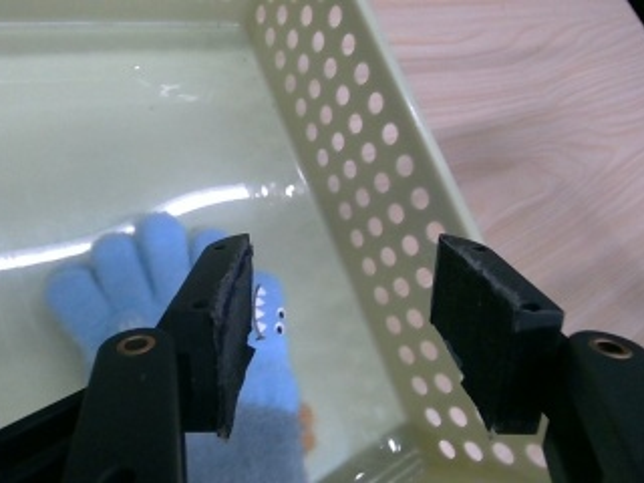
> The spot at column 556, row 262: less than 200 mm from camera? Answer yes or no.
No.
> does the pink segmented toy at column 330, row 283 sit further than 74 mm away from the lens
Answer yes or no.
I don't see any pink segmented toy in this image.
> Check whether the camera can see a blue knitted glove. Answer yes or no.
Yes.
